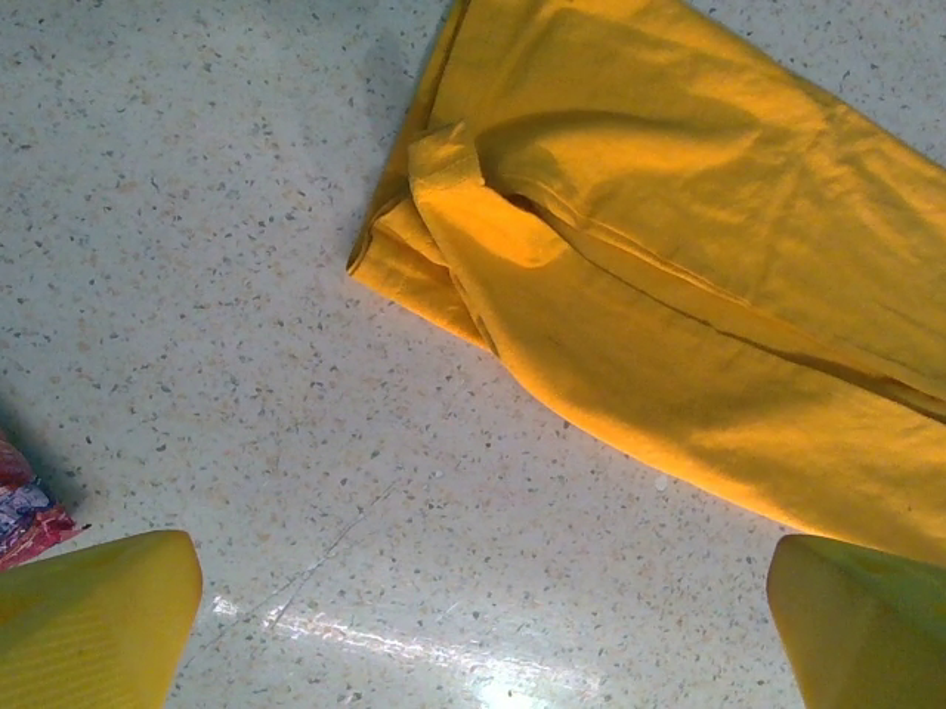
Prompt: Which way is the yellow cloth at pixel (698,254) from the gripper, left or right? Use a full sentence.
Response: Horizontally, the yellow cloth at pixel (698,254) is offset from the gripper to the right.

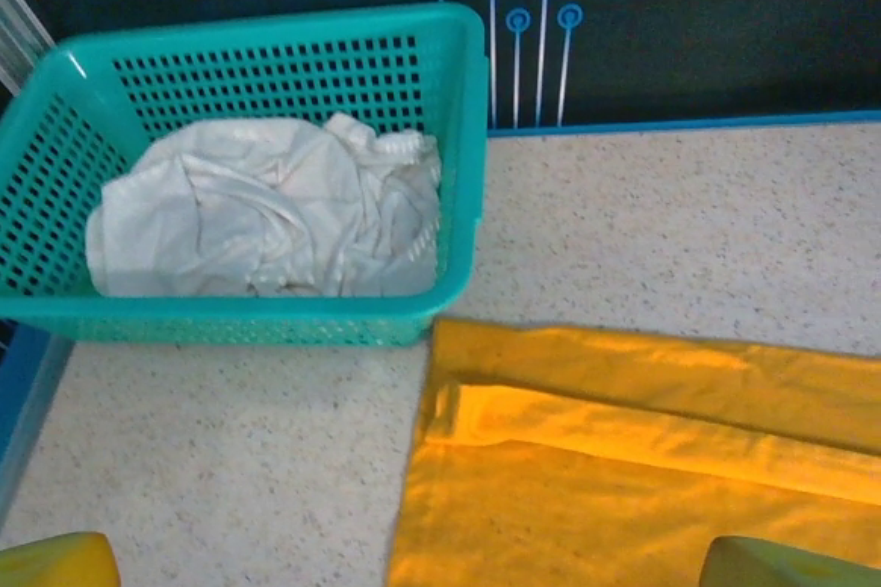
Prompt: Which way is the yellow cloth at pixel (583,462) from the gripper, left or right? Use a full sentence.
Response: Horizontally, the yellow cloth at pixel (583,462) is offset from the gripper to the right.

